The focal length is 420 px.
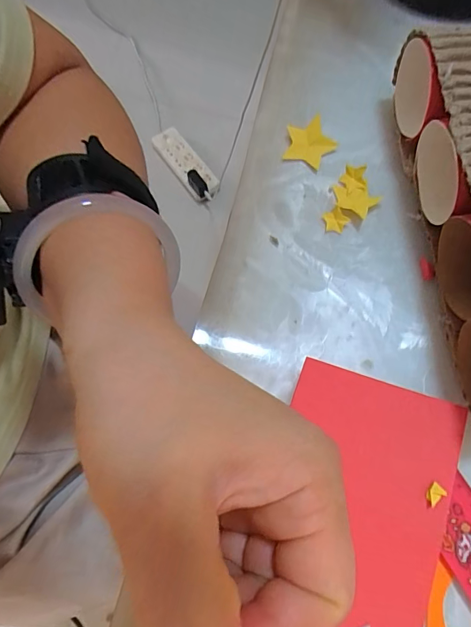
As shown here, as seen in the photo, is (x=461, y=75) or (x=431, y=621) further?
(x=461, y=75)

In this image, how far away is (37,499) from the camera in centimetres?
34.6

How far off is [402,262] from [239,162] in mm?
889

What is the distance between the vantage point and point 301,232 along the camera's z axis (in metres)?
0.25

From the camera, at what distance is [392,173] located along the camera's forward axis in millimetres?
262

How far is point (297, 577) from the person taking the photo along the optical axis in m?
0.11

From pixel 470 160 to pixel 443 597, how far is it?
0.20 meters

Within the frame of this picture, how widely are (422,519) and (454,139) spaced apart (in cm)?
18.3

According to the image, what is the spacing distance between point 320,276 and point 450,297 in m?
0.07

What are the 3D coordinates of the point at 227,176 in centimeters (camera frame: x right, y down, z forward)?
(-1.8, -34.7, 108.3)

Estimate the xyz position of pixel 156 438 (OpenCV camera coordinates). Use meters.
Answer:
(-0.019, 0.031, 0.105)

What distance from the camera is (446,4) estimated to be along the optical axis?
0.29 metres

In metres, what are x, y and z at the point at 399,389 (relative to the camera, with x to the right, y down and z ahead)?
(0.083, 0.039, 0.208)

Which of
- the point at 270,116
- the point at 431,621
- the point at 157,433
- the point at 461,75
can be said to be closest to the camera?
the point at 157,433

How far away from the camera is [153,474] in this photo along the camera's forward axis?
10.1cm

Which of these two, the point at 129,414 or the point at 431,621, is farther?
the point at 431,621

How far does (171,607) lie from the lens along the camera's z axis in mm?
89

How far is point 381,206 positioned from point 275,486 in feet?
0.65

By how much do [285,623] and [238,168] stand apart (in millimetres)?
1056

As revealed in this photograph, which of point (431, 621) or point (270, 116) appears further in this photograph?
point (270, 116)

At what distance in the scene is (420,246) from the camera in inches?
9.37

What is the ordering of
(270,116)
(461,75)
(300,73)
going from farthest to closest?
(270,116) > (300,73) > (461,75)

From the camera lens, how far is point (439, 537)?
18.8 centimetres
